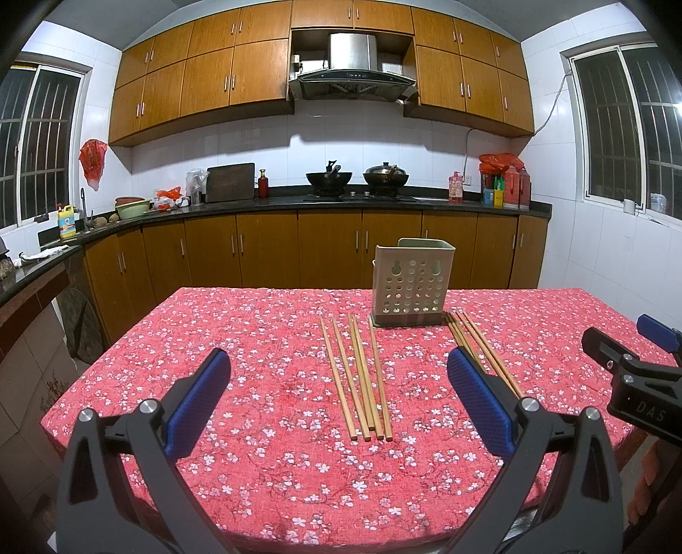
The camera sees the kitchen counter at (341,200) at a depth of 1.55 m.
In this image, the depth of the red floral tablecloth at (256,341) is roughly 0.40 m.
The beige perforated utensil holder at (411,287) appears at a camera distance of 0.43 m.
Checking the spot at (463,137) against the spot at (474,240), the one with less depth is the spot at (474,240).
